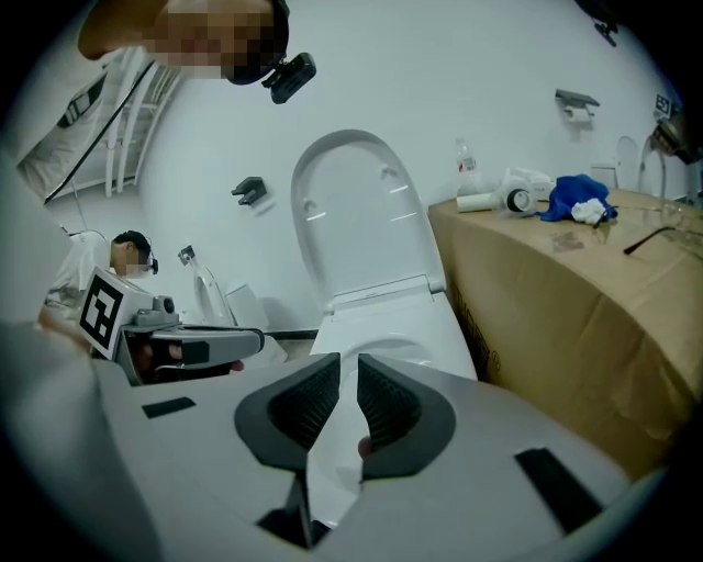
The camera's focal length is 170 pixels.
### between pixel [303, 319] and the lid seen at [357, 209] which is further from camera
Pixel [303, 319] is further away.

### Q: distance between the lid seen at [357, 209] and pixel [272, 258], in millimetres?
About 695 millimetres, straight-line.

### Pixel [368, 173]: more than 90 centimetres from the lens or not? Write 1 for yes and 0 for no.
0

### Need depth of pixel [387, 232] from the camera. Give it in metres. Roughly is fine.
The depth is 0.46 metres.

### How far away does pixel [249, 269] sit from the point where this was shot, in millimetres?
Somewhere near 1052 millimetres.

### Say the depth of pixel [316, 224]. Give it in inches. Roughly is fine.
Depth: 20 inches.

